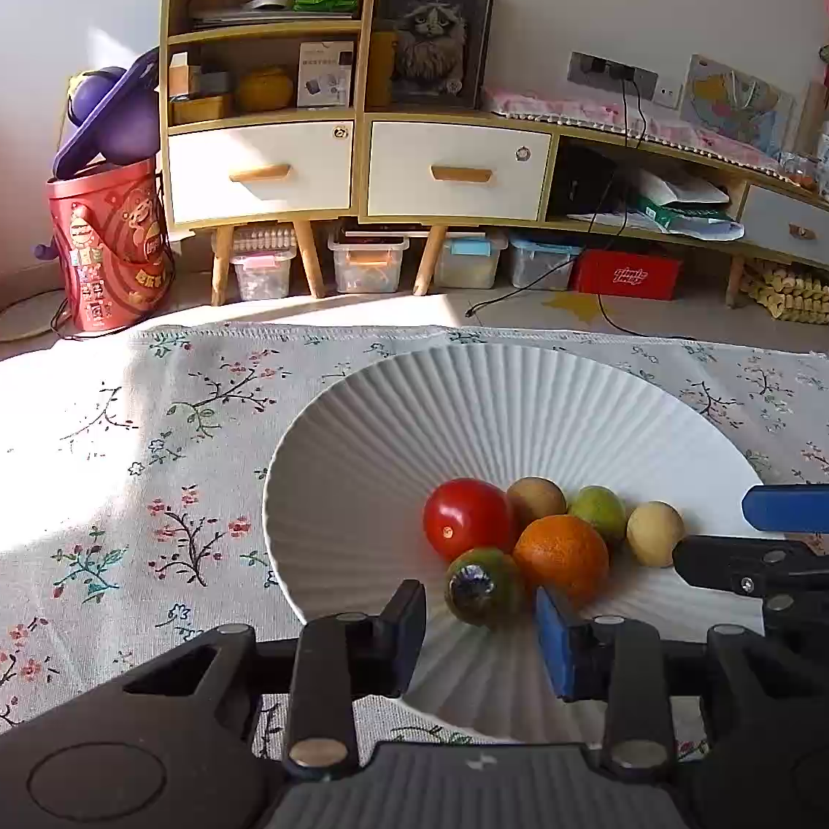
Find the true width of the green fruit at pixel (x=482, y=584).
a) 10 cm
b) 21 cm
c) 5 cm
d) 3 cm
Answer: d) 3 cm
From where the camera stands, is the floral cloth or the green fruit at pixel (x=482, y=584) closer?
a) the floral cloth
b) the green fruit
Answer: b) the green fruit
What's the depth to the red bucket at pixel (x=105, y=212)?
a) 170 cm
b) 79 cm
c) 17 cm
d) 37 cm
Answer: b) 79 cm
